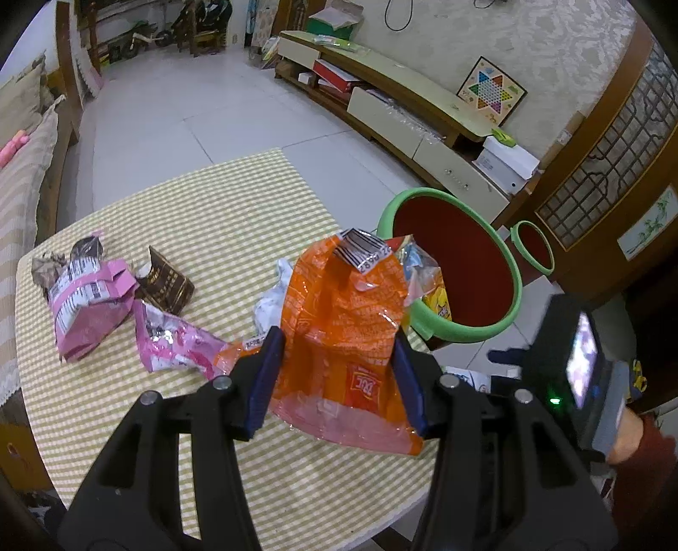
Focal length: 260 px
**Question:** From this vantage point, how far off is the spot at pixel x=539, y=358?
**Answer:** 111 mm.

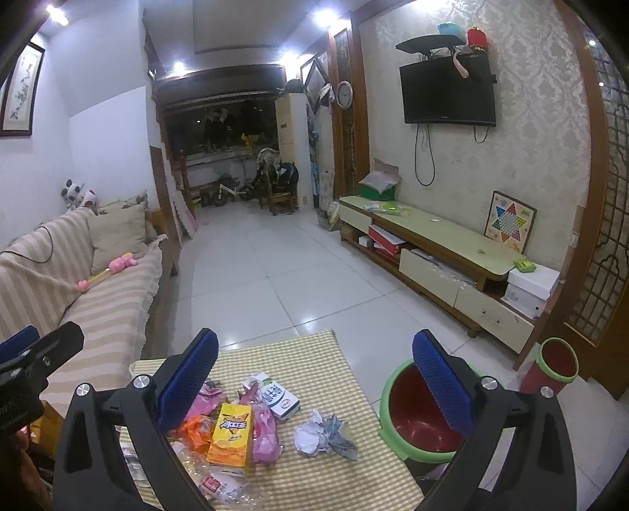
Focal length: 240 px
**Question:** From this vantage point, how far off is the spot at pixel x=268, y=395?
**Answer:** 400 mm.

